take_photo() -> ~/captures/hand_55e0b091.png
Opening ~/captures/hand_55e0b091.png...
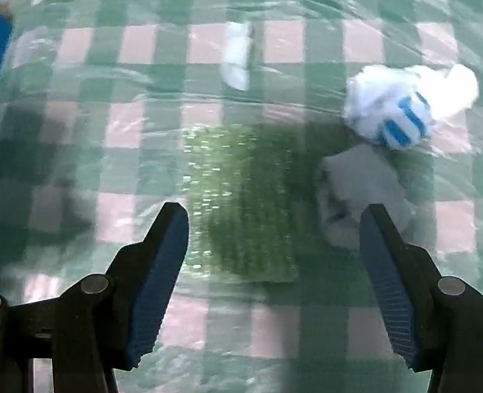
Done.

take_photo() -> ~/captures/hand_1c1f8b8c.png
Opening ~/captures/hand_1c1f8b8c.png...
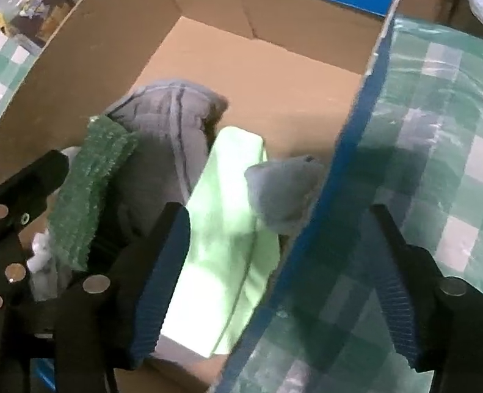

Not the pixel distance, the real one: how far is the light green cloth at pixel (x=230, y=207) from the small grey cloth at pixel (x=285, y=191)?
4.7 cm
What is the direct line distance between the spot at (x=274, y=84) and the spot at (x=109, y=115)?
14.3 cm
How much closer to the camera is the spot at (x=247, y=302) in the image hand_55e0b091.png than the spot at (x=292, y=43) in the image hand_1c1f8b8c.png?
6.1 cm
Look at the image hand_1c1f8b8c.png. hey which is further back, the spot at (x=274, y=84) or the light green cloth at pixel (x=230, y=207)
the spot at (x=274, y=84)
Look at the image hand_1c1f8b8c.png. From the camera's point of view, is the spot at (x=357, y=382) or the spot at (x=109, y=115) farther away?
the spot at (x=109, y=115)
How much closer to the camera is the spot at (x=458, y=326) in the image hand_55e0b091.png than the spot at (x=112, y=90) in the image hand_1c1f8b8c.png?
27.0 cm
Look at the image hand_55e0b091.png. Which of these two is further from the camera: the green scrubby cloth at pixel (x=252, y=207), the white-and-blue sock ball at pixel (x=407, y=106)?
the green scrubby cloth
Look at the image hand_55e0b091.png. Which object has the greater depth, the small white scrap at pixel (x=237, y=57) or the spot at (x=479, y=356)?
the small white scrap at pixel (x=237, y=57)
